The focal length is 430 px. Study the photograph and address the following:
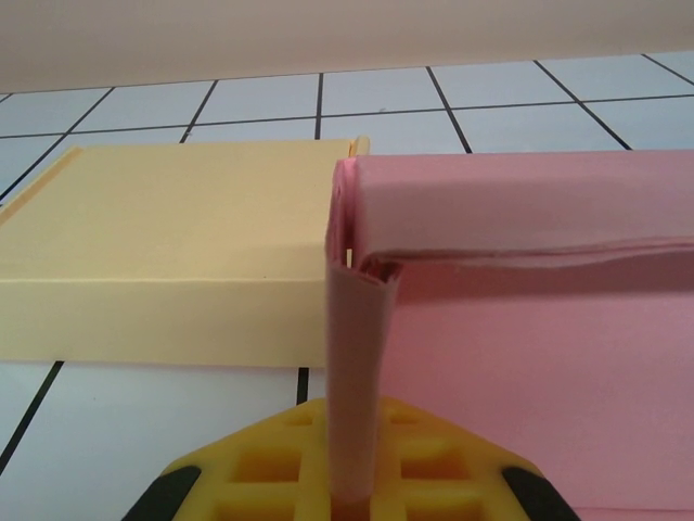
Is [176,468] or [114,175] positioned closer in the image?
[176,468]

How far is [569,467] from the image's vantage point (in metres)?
0.127

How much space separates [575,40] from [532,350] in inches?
16.70

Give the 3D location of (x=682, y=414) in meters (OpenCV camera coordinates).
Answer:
(0.100, 0.045, 0.125)

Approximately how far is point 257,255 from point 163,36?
378 mm

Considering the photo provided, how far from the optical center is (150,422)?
5.90 inches

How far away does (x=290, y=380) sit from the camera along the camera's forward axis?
0.159 metres

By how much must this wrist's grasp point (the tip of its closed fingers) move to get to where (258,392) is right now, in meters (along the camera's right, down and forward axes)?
(-0.033, 0.013, 0.063)

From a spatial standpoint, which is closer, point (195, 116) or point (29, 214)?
point (29, 214)

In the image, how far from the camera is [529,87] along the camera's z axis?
35.2 centimetres

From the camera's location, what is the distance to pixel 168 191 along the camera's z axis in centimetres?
18.2

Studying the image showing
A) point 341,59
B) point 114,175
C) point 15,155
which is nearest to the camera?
point 114,175

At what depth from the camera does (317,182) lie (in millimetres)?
181

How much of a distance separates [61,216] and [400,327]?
146 millimetres

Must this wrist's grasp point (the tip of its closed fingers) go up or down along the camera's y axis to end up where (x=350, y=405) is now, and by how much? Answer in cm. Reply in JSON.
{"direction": "up", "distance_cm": 1.7}

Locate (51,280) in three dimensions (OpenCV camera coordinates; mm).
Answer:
(-100, 6, 145)

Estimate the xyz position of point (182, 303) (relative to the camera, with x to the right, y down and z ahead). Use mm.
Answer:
(-55, 14, 146)

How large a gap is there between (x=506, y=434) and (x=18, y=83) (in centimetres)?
55.3

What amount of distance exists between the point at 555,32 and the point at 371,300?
0.484m

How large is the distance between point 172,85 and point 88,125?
9.3 cm

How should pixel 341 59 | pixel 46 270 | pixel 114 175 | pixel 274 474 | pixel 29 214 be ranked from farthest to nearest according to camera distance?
pixel 341 59
pixel 114 175
pixel 29 214
pixel 46 270
pixel 274 474

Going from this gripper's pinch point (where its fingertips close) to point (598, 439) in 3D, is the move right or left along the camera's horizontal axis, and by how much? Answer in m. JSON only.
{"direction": "right", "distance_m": 0.074}

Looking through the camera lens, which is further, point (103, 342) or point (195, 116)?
point (195, 116)

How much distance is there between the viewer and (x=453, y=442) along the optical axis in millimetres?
71

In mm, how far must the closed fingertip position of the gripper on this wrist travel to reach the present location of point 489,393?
54

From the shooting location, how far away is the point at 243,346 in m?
0.156

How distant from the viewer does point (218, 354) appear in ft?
0.524
